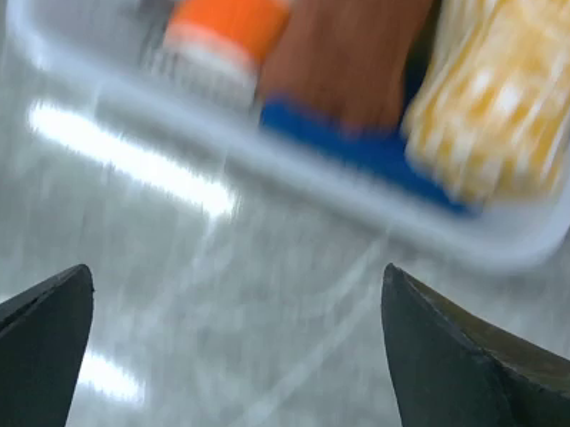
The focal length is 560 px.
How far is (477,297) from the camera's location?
0.404 m

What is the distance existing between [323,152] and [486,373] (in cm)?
24.7

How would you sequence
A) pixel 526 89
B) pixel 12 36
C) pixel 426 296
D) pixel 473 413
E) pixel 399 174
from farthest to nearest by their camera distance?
1. pixel 12 36
2. pixel 399 174
3. pixel 526 89
4. pixel 426 296
5. pixel 473 413

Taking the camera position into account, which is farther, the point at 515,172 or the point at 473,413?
the point at 515,172

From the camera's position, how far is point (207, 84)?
0.354 metres

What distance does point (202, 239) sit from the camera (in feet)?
1.356

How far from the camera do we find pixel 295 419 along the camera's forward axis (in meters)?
0.400

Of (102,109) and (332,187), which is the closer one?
(332,187)

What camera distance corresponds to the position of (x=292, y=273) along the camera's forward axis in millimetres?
409

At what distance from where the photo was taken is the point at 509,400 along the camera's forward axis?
0.076m

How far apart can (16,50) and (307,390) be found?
0.345 metres

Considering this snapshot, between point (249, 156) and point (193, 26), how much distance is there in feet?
0.314

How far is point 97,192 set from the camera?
41.9 centimetres

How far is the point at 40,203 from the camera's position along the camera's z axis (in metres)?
0.420

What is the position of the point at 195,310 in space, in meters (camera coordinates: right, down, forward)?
(-0.066, 0.071, 0.409)

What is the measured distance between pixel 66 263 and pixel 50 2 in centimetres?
18.7

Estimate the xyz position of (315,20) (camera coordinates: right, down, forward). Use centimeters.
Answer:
(1.6, -10.5, 30.5)

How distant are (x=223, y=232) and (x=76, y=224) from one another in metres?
0.113

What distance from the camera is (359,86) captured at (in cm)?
30.2

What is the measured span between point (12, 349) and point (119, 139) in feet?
1.127

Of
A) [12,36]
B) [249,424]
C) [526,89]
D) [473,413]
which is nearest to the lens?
[473,413]

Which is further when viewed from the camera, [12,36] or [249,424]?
[12,36]

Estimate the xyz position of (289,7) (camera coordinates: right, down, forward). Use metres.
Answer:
(0.002, -0.125, 0.340)
